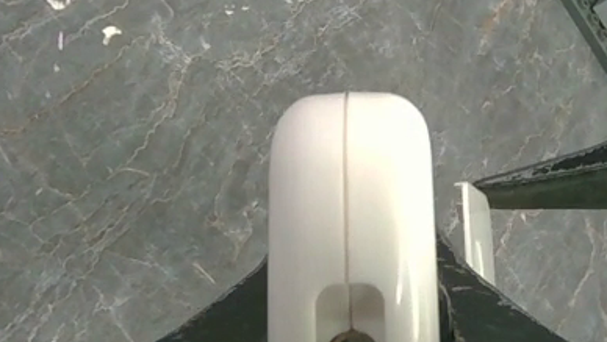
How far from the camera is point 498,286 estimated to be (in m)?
0.404

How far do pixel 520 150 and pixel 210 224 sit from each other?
24.1 centimetres

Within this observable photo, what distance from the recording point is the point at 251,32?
35.4cm

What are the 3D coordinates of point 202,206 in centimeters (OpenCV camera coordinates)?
(-4.4, 1.6, 31.2)

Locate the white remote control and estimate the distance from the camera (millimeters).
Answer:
(352, 222), 63 millimeters

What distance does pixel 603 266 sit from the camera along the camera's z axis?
1.539ft

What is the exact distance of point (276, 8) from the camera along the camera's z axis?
36.7 cm

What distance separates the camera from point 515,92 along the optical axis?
1.539ft

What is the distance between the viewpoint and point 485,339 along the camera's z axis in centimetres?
8.4

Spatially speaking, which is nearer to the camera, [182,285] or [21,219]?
[21,219]

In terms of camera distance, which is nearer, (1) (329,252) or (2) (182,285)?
(1) (329,252)

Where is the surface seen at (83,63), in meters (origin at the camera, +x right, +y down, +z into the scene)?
(-0.093, -0.047, 0.300)

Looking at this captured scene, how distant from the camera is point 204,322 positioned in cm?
9.5

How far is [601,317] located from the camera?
1.482 feet

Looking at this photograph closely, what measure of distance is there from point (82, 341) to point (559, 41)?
42.0 centimetres

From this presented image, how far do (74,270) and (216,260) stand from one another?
61mm

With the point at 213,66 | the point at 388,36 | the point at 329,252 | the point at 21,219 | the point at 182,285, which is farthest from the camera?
the point at 388,36
